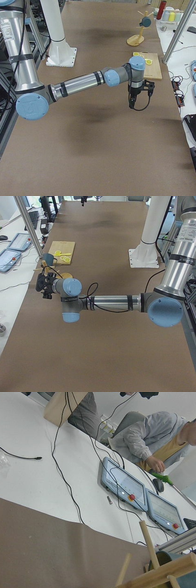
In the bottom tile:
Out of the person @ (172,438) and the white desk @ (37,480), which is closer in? The closer one is the white desk.
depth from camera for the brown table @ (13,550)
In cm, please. The depth is 45.7 cm.
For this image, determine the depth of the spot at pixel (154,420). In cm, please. I'd say 159.4 cm.
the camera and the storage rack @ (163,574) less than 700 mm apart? yep
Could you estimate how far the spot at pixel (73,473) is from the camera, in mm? Close to 942 mm.
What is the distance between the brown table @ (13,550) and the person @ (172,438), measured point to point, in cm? Close to 151.3 cm.
